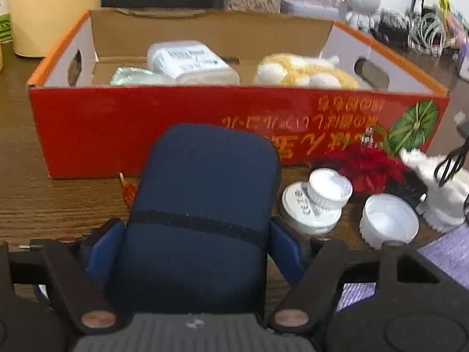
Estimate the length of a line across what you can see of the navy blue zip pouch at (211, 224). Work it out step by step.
Actual span ≈ 5.5 cm
Edge pixels: (129, 215), (267, 231)
Apparent span = √((267 - 129)² + (231 - 215)²) = 139 px
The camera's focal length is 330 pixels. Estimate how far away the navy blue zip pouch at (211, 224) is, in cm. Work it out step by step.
Distance = focal length × actual span / apparent span = 330 × 5.5 / 139 = 13.1 cm
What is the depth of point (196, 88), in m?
0.18
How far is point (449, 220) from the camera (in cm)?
17.5
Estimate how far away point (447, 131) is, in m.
0.31
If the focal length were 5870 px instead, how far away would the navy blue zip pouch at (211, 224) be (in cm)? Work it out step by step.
Distance = focal length × actual span / apparent span = 5870 × 5.5 / 139 = 232.3 cm
